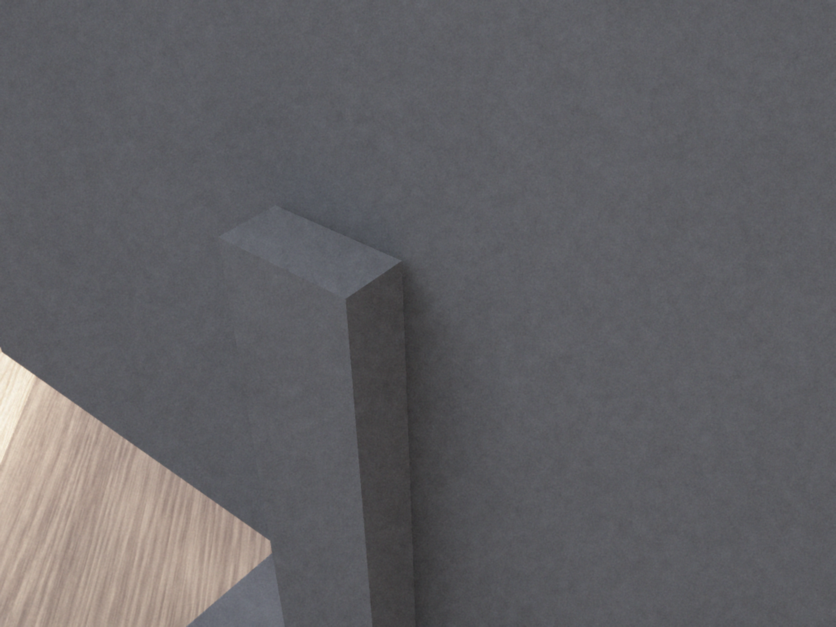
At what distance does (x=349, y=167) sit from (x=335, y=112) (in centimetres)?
1.7

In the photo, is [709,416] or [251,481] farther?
[251,481]

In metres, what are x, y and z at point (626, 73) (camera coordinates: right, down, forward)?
(0.046, -0.053, 0.210)

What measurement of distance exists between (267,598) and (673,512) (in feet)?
1.01

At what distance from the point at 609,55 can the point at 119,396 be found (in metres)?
0.35

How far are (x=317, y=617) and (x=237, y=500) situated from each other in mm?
85

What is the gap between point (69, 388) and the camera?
529 millimetres

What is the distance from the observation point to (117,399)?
49.2cm

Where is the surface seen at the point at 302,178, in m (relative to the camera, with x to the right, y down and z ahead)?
(-0.037, -0.043, 0.303)

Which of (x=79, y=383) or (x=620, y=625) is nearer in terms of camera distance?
(x=620, y=625)

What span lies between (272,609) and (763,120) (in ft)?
1.31

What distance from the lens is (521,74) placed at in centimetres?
22.9

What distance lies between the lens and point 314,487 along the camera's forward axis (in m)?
0.34

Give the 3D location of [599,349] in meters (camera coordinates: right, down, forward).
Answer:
(0.049, 0.010, 0.255)

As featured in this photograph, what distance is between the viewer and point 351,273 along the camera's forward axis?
284mm

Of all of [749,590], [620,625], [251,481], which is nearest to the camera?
[749,590]

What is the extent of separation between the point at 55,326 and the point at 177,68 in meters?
0.23

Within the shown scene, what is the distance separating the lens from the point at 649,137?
214 mm

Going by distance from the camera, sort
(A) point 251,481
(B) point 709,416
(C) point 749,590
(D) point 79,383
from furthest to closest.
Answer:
1. (D) point 79,383
2. (A) point 251,481
3. (C) point 749,590
4. (B) point 709,416

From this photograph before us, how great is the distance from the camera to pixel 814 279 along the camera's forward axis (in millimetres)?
205

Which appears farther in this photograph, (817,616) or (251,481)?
(251,481)

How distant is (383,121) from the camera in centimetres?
26.7

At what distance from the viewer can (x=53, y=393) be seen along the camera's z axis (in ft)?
2.20
